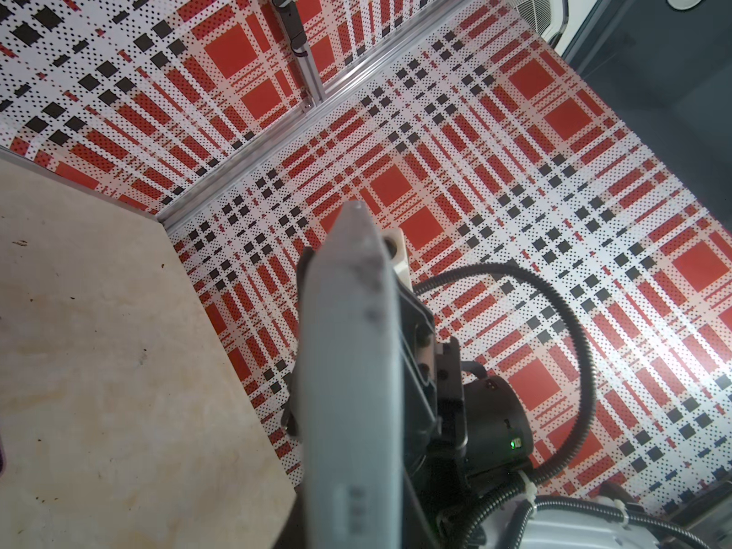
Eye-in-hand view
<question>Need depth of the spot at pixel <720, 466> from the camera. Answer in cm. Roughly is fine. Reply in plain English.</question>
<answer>The spot at pixel <720, 466> has a depth from the camera of 56 cm.</answer>
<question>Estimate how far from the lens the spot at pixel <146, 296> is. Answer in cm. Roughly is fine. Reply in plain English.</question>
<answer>The spot at pixel <146, 296> is at a depth of 50 cm.</answer>
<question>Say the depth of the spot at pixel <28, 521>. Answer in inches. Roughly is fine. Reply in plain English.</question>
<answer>The depth of the spot at pixel <28, 521> is 9 in.</answer>
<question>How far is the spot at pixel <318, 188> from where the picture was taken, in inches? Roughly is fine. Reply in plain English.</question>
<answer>The distance from the camera to the spot at pixel <318, 188> is 28 in.</answer>
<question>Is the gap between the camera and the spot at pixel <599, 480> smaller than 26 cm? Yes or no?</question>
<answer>no</answer>
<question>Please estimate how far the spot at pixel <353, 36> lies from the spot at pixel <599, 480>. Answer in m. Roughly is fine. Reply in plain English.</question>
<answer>A straight line from the spot at pixel <353, 36> to the spot at pixel <599, 480> would be 0.93 m long.</answer>
